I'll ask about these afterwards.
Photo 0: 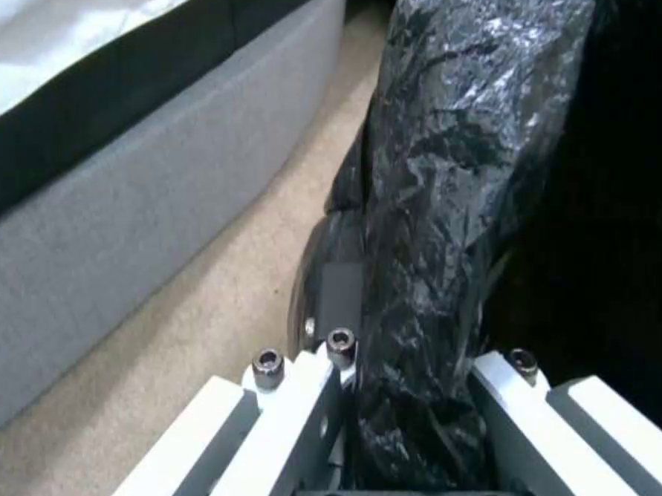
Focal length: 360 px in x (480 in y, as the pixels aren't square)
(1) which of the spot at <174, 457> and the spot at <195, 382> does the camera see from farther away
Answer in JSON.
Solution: {"answer": "spot at <195, 382>"}
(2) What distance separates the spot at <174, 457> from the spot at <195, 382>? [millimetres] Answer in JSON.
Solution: {"answer_mm": 415}
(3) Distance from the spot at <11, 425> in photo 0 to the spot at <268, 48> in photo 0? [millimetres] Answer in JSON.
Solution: {"answer_mm": 501}
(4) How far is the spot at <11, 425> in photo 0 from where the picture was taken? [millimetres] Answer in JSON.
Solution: {"answer_mm": 411}
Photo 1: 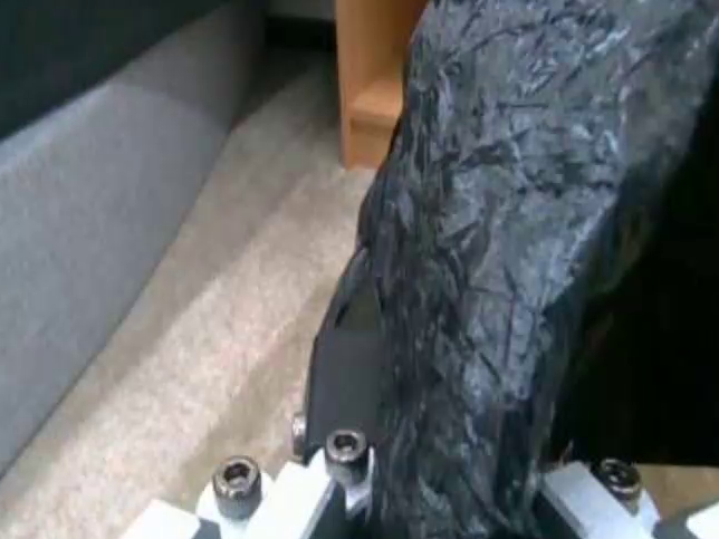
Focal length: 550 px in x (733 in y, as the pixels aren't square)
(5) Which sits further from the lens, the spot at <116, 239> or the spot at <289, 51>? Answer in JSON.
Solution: {"answer": "spot at <289, 51>"}
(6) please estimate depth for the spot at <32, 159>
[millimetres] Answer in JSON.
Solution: {"answer_mm": 446}
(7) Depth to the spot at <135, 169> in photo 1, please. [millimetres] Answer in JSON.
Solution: {"answer_mm": 577}
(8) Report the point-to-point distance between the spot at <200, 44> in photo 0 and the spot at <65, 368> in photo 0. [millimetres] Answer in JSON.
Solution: {"answer_mm": 344}
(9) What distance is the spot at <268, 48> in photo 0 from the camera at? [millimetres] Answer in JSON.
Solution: {"answer_mm": 589}
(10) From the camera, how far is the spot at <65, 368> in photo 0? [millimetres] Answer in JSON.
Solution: {"answer_mm": 442}
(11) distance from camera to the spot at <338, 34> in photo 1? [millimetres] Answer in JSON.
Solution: {"answer_mm": 713}
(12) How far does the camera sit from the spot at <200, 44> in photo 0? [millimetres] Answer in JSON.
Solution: {"answer_mm": 470}
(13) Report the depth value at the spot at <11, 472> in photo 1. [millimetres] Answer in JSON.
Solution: {"answer_mm": 448}
